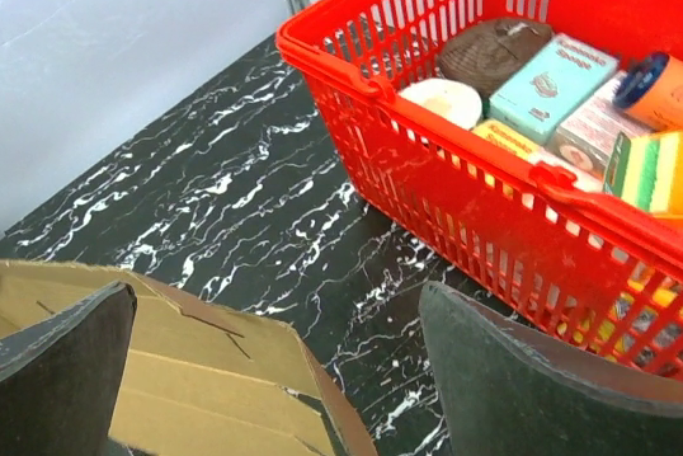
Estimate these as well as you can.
Taking the red basket at (576, 259) as the reference, is the box at (568, 69) closer or farther from the camera's point of view? Answer: farther
Toward the box at (568, 69), does the red basket at (576, 259) need to move up or down in the image? Answer: up
which way should the box at (568, 69) move sideways to be horizontally centered in the image? one word please. Answer: left
